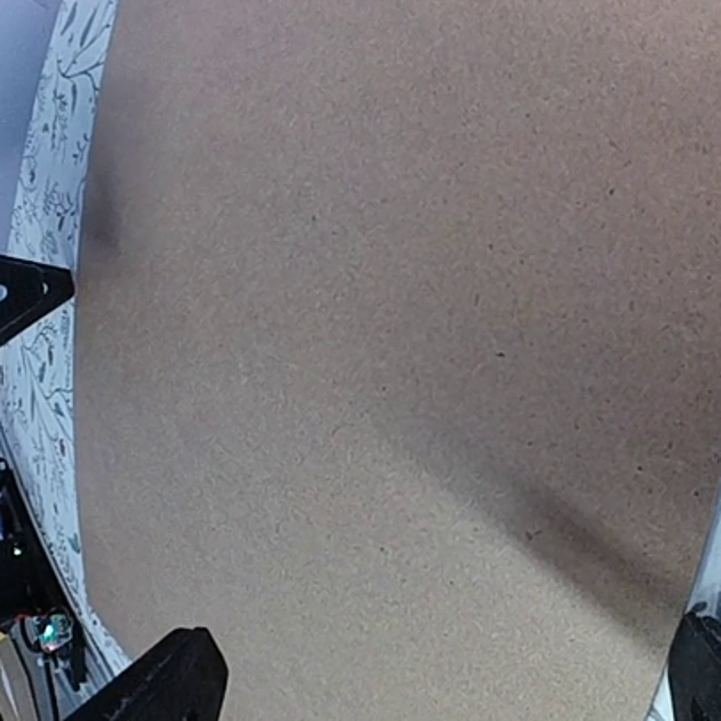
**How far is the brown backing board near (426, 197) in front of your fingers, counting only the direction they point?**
2.7 inches in the pointing direction.

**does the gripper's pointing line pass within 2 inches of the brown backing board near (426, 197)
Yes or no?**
No

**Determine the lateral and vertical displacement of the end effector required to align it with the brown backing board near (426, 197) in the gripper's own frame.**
It's 0.1 inches left and 2.5 inches up in the gripper's frame.

